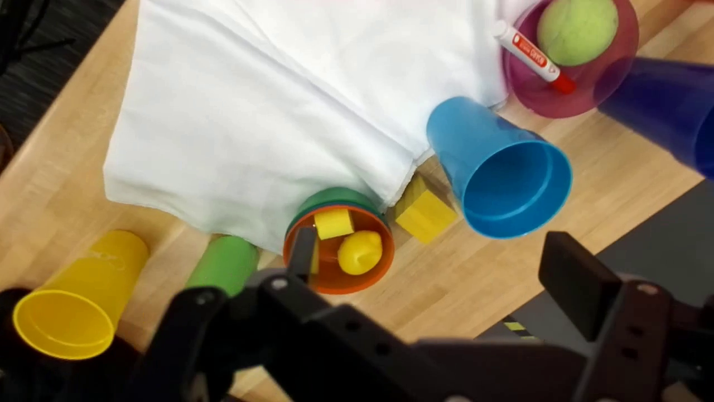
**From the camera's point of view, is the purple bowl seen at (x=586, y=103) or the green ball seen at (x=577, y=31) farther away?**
purple bowl

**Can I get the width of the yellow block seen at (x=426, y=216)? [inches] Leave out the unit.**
2.3

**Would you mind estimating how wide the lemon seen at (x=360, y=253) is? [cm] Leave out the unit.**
5.0

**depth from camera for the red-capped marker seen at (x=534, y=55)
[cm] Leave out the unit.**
36.5

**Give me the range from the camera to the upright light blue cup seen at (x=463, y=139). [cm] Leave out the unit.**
34.8

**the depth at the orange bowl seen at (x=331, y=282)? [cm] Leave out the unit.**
48.9

